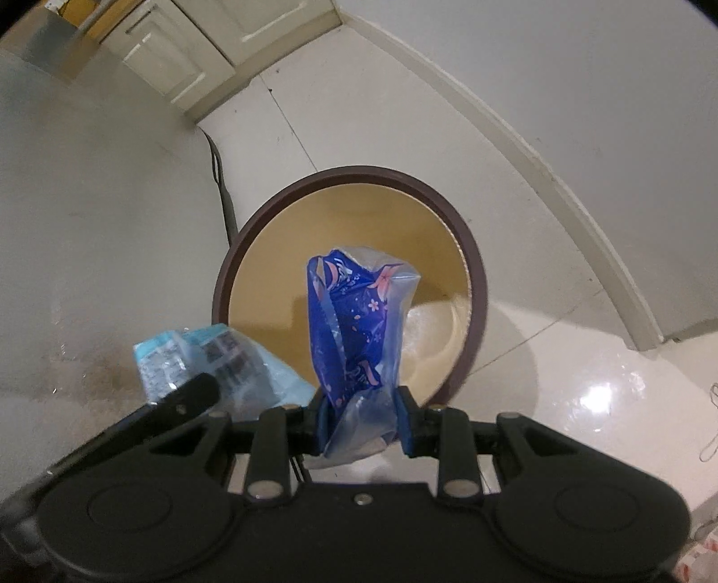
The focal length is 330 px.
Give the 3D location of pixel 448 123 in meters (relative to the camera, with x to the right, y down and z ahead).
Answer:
(0.157, -0.366, 0.563)

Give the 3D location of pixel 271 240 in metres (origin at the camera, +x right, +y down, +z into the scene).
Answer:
(-0.098, -0.073, 0.329)

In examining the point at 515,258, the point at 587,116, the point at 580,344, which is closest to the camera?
the point at 587,116

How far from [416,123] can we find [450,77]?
0.400 feet

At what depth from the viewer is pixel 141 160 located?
0.440 m

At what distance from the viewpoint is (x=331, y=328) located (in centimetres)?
14.0

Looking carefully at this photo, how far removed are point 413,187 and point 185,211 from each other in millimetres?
445

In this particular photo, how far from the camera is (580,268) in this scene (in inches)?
17.47

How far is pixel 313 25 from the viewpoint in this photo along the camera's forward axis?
0.707m

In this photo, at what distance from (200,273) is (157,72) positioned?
66.0 cm

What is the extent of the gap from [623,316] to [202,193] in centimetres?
78.9

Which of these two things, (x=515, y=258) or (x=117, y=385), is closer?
(x=117, y=385)

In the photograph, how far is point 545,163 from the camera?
419 mm

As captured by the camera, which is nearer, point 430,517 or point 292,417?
point 430,517

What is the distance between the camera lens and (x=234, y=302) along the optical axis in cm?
31.3

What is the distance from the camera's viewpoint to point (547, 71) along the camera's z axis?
10.87 inches

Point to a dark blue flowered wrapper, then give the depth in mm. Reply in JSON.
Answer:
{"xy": [355, 323], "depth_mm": 144}

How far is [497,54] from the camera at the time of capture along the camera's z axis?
1.095 ft
